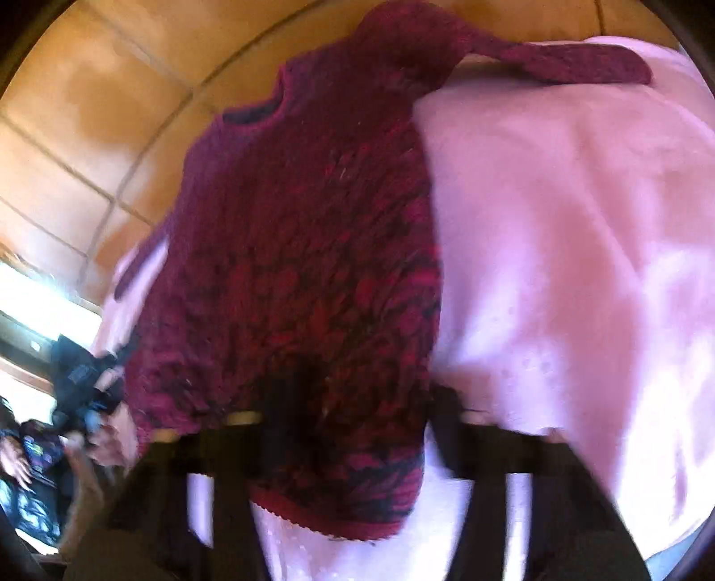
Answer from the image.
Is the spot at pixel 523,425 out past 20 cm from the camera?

no

